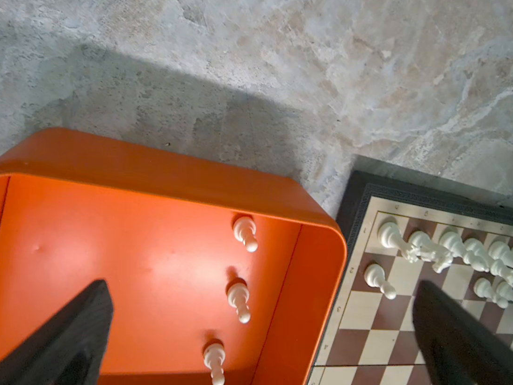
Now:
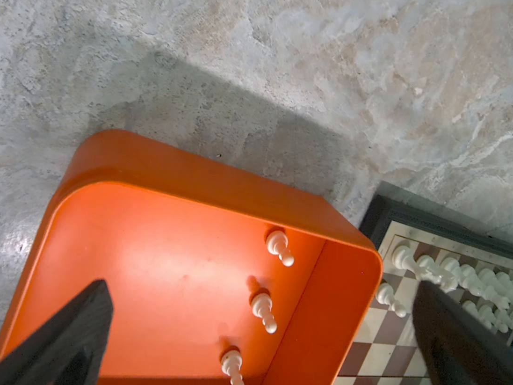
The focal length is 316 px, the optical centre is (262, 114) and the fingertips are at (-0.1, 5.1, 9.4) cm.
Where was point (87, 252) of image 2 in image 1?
[35, 252]
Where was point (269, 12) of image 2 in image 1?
out of view
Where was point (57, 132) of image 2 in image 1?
out of view
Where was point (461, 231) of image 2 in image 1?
[461, 203]
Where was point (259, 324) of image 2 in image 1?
[235, 314]
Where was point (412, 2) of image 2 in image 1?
out of view
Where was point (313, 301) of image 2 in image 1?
[292, 288]
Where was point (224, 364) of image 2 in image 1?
[205, 358]
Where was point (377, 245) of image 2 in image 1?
[358, 224]
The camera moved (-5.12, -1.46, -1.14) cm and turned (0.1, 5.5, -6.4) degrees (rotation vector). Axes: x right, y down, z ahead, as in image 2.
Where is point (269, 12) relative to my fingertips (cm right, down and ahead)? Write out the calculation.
Same point in image 1: out of view, so can't triangulate
Estimated depth: about 19.2 cm
Right of the camera: about 0.4 cm
Down from the camera: about -5.8 cm
Offset = (right, down, depth) - fingertips = (0.4, -5.8, 19.2) - (-0.1, 5.1, 9.4) = (0.5, -10.9, 9.8) cm
If I closed now, would that point be between the fingertips? no
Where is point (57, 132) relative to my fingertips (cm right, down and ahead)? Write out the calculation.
Same point in image 1: out of view, so can't triangulate
Estimated depth: about 16.5 cm
Right of the camera = (x - centre x) * depth / focal length = (57 - 262) * 16.5 / 316 = -10.7 cm
Down from the camera = (y - centre y) * depth / focal length = (132 - 114) * 16.5 / 316 = 0.9 cm
Offset = (right, down, depth) - fingertips = (-10.7, 0.9, 16.5) - (-0.1, 5.1, 9.4) = (-10.6, -4.2, 7.1) cm
If I closed now, would that point be between the fingertips? no
